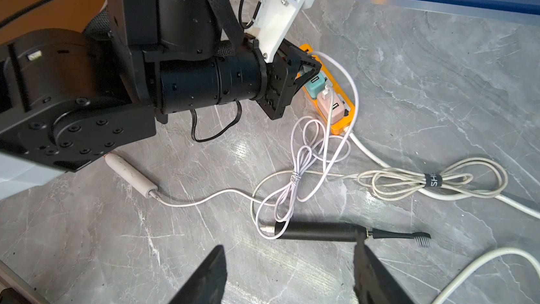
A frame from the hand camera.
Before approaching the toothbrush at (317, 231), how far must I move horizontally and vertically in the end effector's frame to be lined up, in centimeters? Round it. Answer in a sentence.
It's 4 centimeters right and 18 centimeters down in the gripper's frame.
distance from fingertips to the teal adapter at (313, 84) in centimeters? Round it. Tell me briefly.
Roughly 26 centimeters.
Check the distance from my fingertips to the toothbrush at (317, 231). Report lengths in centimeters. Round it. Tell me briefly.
The fingertips are 25 centimeters from the toothbrush at (317, 231).
